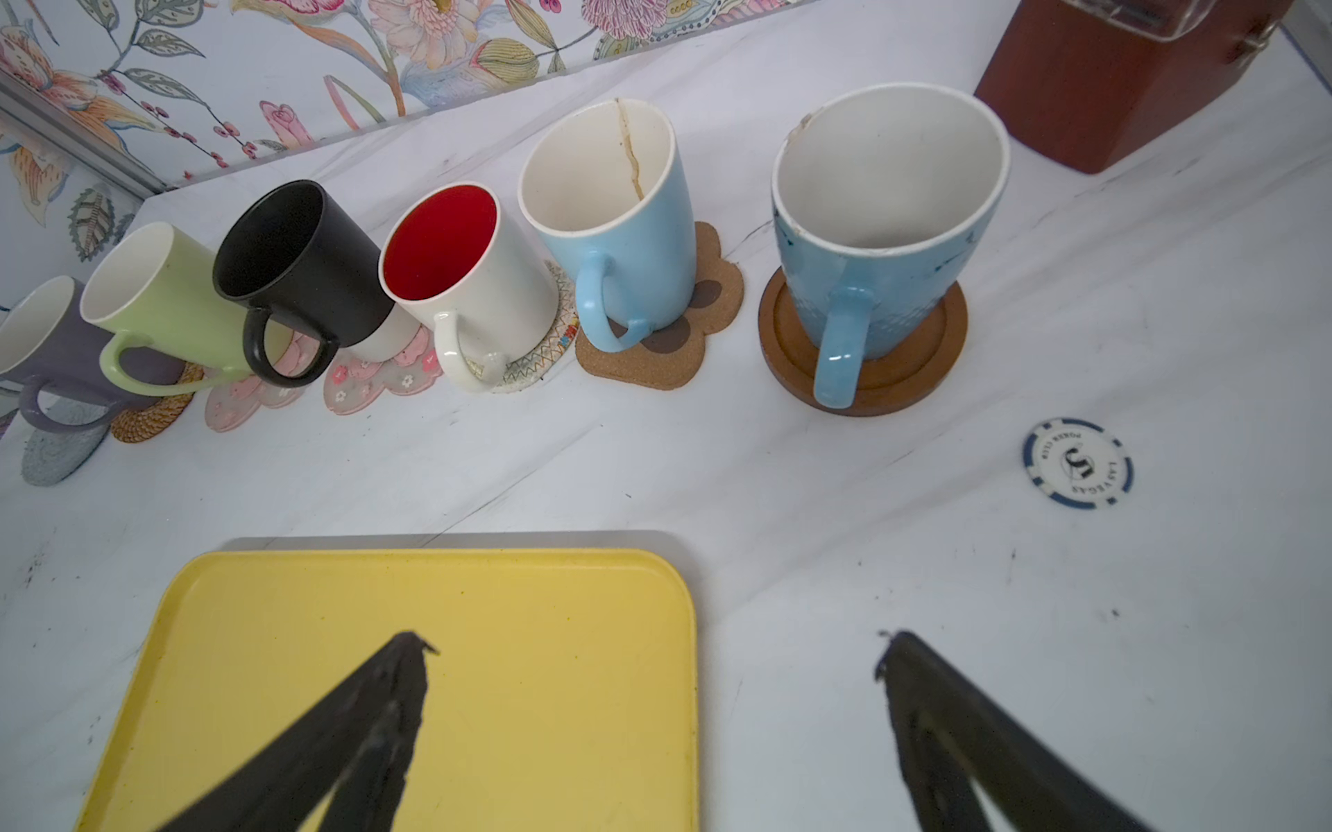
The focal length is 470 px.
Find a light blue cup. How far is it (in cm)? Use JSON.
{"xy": [603, 192], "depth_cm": 27.7}
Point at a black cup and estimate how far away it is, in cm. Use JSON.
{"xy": [302, 296], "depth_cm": 29.6}
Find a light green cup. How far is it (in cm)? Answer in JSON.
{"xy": [150, 299], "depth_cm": 32.2}
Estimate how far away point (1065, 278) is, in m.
0.250
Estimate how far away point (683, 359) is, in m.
0.293
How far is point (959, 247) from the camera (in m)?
0.164
